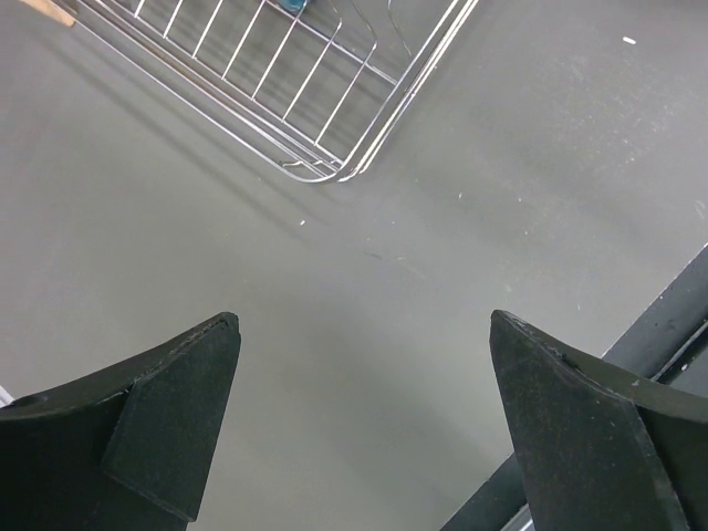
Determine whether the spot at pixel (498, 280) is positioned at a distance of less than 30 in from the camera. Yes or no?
yes
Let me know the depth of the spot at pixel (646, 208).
The camera is separated from the spot at pixel (646, 208) by 11.0 in.
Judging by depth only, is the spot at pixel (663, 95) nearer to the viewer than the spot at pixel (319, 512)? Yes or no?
yes
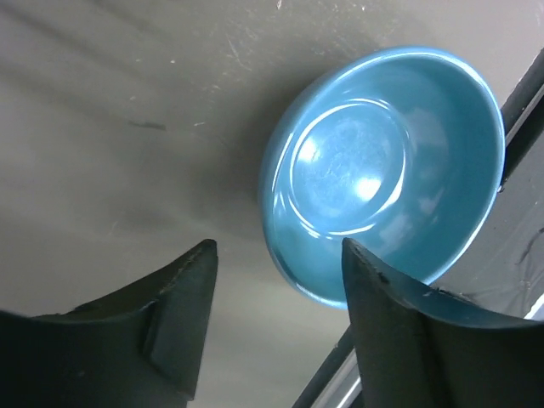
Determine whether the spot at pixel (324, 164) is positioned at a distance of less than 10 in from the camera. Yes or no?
yes
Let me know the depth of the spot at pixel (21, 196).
The camera is separated from the spot at pixel (21, 196) by 5.4 in.
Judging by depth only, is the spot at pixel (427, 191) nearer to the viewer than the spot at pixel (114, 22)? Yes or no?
no
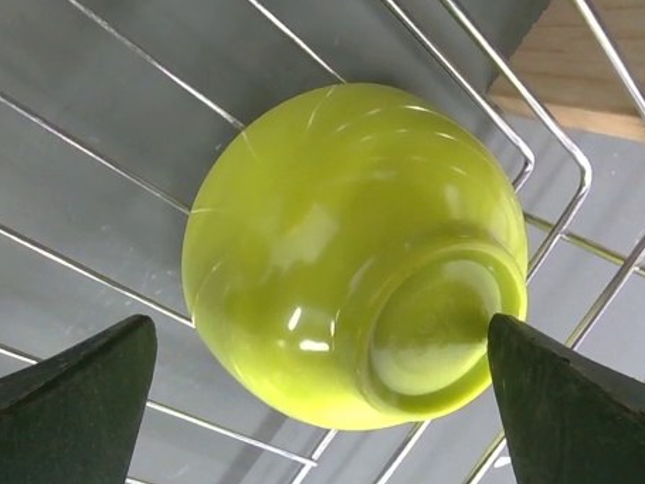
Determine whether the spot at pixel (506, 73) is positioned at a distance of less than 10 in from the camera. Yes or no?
yes
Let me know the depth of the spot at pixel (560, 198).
The camera is separated from the spot at pixel (560, 198) by 10.3 in.
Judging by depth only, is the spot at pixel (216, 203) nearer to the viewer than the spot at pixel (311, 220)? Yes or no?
no
